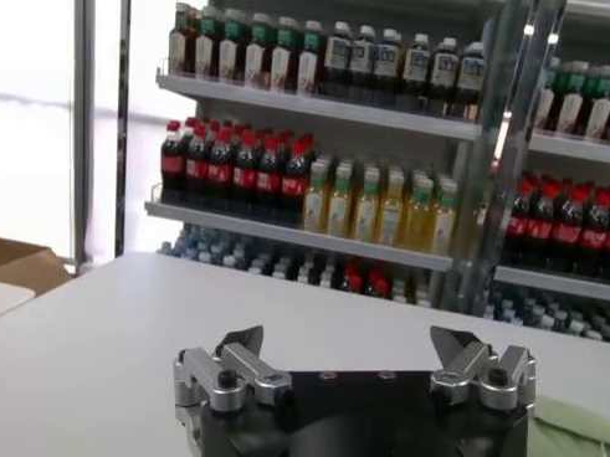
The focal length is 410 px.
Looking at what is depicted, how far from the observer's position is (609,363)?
1.692 ft

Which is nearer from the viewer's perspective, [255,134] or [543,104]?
[543,104]

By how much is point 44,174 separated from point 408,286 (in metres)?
1.855

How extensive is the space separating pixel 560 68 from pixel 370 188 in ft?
1.895

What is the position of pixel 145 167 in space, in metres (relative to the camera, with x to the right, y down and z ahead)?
(-0.711, -0.275, 1.879)

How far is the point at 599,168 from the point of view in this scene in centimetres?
130.5

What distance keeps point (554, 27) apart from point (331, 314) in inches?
32.55

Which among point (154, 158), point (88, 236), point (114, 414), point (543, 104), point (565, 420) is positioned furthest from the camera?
point (88, 236)

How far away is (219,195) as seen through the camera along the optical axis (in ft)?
3.911

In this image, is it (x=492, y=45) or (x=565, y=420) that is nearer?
(x=565, y=420)

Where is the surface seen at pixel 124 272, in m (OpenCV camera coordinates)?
(-0.250, 0.062, 0.580)

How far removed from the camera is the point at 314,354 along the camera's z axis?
1.484 feet

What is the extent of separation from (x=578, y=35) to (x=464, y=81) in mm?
427

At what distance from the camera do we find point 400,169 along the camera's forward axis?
121.7 cm

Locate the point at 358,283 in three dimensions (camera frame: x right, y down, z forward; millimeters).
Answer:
(156, 160, 1175)

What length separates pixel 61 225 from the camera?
7.027 ft

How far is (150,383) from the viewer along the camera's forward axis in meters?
0.374

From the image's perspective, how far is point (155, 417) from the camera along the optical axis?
33.7 cm

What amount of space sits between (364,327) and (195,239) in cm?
100.5

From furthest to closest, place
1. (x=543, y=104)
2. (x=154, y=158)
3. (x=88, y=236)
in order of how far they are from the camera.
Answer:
(x=88, y=236) > (x=154, y=158) > (x=543, y=104)

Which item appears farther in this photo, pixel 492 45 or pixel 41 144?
pixel 41 144

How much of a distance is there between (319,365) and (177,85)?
3.177ft

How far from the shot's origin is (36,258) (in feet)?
6.530
